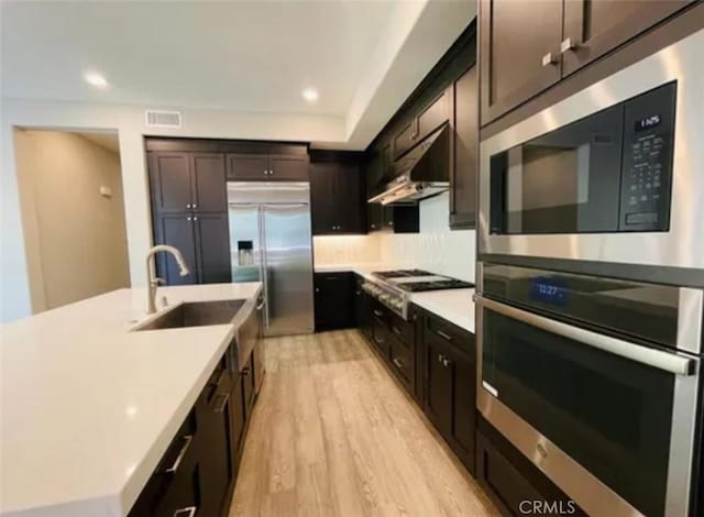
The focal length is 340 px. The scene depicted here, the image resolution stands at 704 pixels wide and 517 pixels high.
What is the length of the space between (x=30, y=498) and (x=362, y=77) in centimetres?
343

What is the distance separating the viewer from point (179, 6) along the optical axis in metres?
2.17

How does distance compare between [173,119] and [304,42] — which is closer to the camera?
[304,42]

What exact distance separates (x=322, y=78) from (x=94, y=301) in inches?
105

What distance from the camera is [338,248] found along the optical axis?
507cm

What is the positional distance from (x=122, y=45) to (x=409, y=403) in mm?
3565

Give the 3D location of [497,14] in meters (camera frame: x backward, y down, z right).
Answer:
(-1.24, -0.90, 0.54)

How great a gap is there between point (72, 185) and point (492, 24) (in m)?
5.83

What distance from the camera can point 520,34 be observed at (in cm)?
113

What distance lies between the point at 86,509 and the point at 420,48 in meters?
2.52

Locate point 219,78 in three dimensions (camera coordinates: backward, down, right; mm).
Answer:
(-3219, -1717, -1266)

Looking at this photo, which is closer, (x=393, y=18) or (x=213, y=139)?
(x=393, y=18)

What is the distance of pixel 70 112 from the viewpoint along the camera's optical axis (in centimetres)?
367

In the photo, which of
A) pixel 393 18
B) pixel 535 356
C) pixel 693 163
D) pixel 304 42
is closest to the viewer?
pixel 693 163

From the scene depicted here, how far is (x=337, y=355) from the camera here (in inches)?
145

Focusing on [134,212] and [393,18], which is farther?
[134,212]

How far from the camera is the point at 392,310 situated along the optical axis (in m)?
2.77

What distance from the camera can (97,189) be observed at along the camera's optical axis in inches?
219

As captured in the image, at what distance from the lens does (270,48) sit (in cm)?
271

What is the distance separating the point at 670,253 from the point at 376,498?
1647mm

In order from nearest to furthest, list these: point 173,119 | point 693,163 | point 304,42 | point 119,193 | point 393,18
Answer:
point 693,163
point 393,18
point 304,42
point 173,119
point 119,193

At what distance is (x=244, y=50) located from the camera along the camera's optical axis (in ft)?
8.89

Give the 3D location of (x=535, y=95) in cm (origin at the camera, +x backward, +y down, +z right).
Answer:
(-107, -52, 58)
